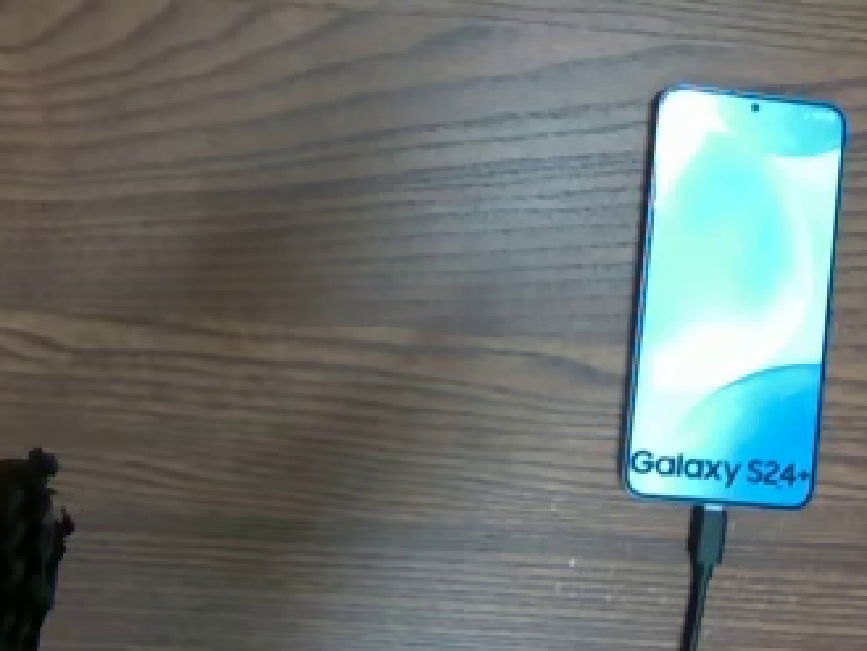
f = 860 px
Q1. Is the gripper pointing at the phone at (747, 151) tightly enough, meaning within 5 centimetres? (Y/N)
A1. N

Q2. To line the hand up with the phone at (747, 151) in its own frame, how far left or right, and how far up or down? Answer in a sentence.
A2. Move 10.8 centimetres to the right and 5.3 centimetres down.

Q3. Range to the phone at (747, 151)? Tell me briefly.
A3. Maybe 32.9 centimetres.

